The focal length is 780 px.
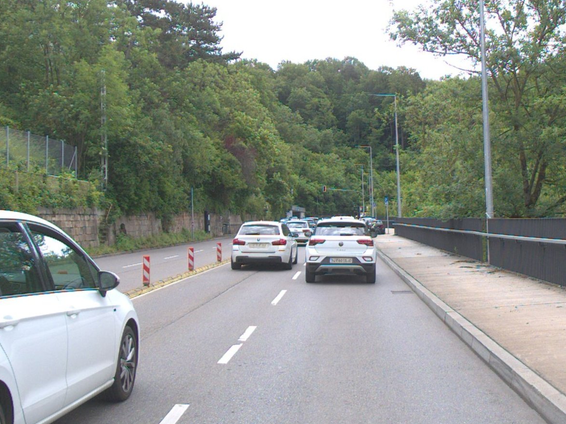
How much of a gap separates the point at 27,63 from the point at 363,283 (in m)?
33.2

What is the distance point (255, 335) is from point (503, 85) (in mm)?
21121

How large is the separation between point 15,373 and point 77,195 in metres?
31.4

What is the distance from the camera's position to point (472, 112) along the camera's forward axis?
30.9m

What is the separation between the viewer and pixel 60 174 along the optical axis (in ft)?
122

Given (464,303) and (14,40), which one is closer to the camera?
(464,303)

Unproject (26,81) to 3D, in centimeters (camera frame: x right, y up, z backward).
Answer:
(-1523, 745, -4780)

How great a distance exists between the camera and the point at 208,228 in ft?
210

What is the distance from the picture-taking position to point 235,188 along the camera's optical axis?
6814 centimetres

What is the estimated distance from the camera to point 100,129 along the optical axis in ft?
130

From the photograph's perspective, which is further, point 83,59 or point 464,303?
point 83,59

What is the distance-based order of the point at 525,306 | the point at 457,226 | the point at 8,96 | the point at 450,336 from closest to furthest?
the point at 450,336 → the point at 525,306 → the point at 457,226 → the point at 8,96

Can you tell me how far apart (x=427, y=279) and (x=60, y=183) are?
19736 millimetres

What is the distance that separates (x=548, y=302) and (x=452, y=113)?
19.6m

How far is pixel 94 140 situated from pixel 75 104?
247cm

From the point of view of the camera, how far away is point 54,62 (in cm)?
4416

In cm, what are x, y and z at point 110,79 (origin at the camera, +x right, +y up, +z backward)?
(-865, 639, -3995)

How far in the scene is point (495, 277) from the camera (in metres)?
17.8

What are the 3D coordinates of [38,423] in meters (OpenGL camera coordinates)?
(-1.44, -1.20, -4.71)

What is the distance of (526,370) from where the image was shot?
7307mm

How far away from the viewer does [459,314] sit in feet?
38.6

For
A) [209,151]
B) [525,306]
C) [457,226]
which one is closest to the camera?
[525,306]

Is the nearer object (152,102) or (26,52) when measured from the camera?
(26,52)
